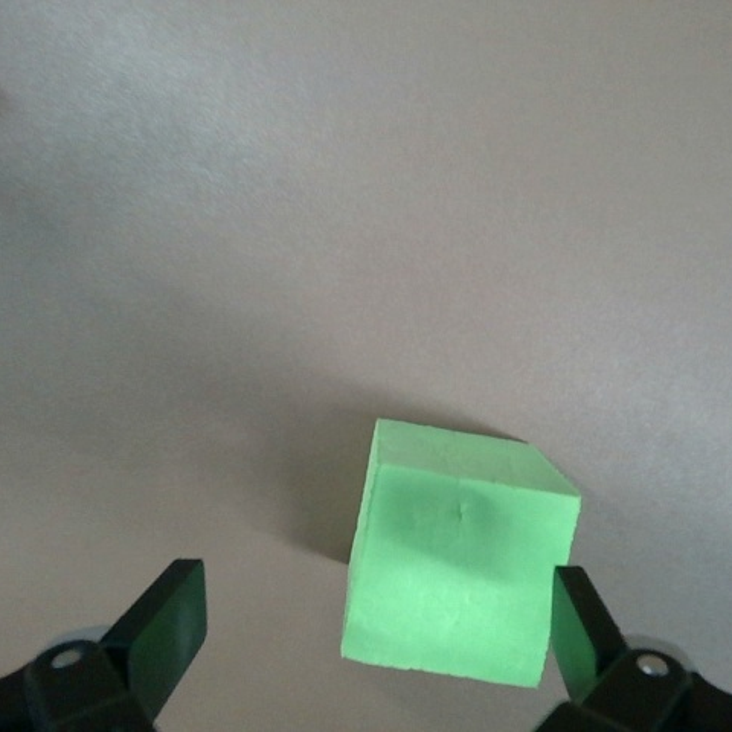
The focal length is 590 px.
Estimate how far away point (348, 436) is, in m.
0.222
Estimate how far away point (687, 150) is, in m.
0.213
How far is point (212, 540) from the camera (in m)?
0.225
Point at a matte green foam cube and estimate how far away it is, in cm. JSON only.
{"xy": [467, 519], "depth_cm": 16.5}
